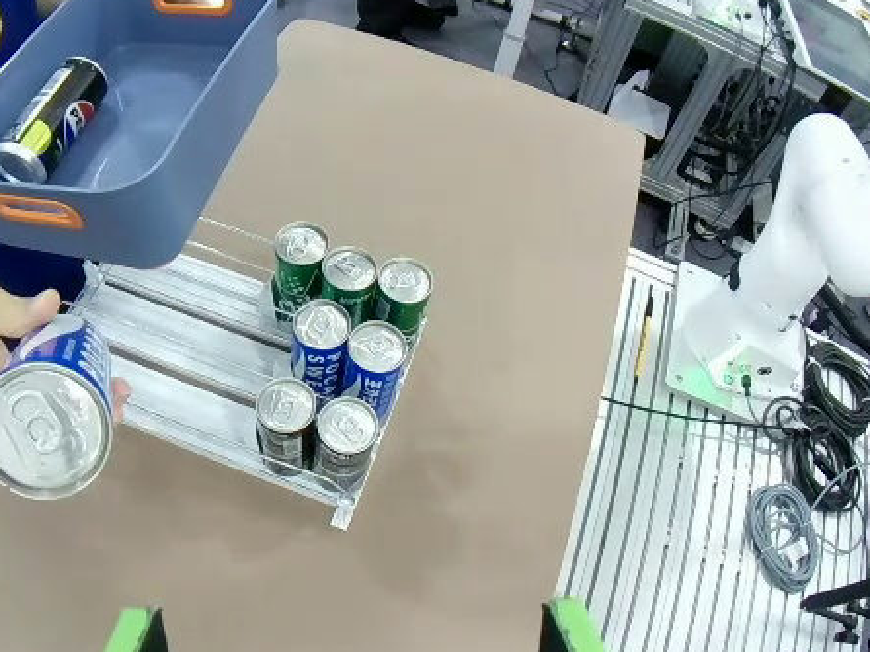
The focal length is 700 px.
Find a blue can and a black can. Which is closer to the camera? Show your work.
Blue can: pixel (320, 323), depth ≈ 61.0 cm
Black can: pixel (65, 104), depth ≈ 49.6 cm
Compare the depths: 49.6 < 61.0
Answer: black can
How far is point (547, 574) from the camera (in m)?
0.675
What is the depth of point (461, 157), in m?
0.915
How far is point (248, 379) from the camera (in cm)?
72.9
